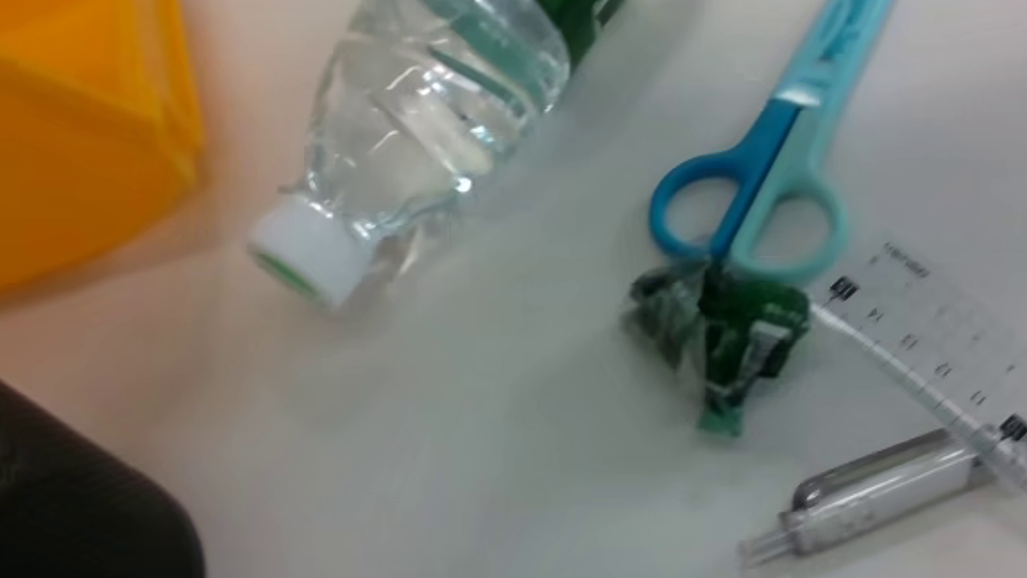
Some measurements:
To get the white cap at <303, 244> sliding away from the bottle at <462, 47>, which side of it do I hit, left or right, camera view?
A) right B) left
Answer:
A
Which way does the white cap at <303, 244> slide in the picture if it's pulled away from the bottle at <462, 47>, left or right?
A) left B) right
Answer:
A
